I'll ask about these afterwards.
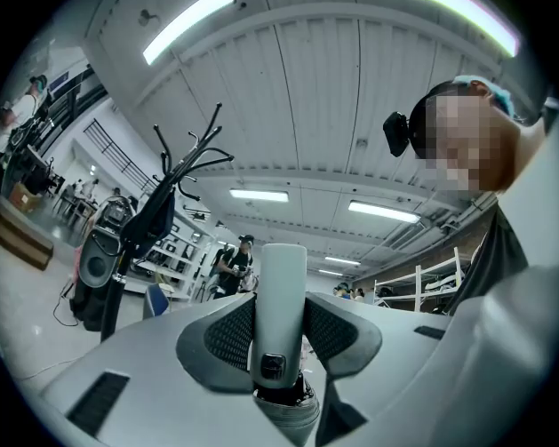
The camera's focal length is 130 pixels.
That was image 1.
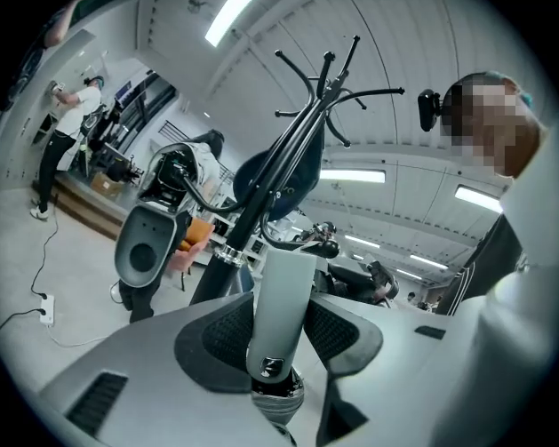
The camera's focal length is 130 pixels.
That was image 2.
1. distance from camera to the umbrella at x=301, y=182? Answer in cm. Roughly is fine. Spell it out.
twenty-eight centimetres
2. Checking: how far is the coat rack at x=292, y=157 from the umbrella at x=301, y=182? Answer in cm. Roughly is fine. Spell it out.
seven centimetres
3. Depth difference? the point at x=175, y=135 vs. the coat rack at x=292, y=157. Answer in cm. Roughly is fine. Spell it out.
three hundred forty-nine centimetres
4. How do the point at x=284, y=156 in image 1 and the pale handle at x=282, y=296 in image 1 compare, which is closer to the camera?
the pale handle at x=282, y=296 in image 1
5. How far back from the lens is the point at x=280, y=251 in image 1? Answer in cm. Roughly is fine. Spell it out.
ten centimetres
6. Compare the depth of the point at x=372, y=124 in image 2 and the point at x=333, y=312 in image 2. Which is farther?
the point at x=372, y=124 in image 2
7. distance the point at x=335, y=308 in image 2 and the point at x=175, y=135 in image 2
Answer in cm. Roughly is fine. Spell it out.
six hundred twenty-seven centimetres
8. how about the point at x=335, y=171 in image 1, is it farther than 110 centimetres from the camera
yes
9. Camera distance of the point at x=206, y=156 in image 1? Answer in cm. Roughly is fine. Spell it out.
two hundred twenty centimetres
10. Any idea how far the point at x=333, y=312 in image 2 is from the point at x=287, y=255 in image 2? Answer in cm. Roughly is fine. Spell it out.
five centimetres
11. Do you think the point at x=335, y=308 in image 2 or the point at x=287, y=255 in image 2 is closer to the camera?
the point at x=335, y=308 in image 2
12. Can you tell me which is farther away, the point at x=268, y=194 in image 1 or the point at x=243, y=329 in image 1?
the point at x=268, y=194 in image 1
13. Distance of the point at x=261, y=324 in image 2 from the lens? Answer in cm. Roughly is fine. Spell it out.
nine centimetres
